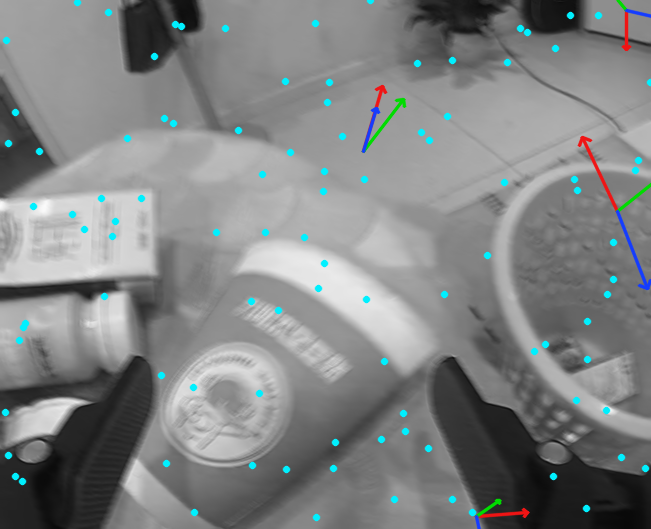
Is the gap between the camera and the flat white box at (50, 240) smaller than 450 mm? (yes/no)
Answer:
Yes.
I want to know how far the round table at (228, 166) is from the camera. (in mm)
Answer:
The round table at (228, 166) sits 291 mm from the camera.
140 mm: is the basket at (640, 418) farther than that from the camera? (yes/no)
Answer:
Yes.
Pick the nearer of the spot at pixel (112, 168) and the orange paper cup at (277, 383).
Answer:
The nearer to the camera, of the spot at pixel (112, 168) and the orange paper cup at (277, 383), is the orange paper cup at (277, 383).
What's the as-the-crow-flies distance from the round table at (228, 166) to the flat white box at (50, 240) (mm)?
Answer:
The straight-line distance between the round table at (228, 166) and the flat white box at (50, 240) is 138 mm.
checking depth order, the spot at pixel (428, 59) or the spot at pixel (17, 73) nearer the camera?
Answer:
Between the spot at pixel (428, 59) and the spot at pixel (17, 73), the one more in the foreground is the spot at pixel (17, 73).
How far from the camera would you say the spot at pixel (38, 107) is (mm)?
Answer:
Measured from the camera, the spot at pixel (38, 107) is 1388 mm away.
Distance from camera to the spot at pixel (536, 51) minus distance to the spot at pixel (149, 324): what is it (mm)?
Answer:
From the viewpoint, the spot at pixel (536, 51) is farther than the spot at pixel (149, 324) by approximately 1594 mm.
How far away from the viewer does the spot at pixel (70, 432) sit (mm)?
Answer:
The camera is separated from the spot at pixel (70, 432) by 73 mm.
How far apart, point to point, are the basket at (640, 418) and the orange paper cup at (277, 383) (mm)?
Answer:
Going straight from the basket at (640, 418) to the orange paper cup at (277, 383) covers 230 mm.
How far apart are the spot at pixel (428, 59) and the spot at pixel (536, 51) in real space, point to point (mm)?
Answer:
Measured in 3D, the distance from the spot at pixel (428, 59) to the spot at pixel (536, 51) is 590 mm.
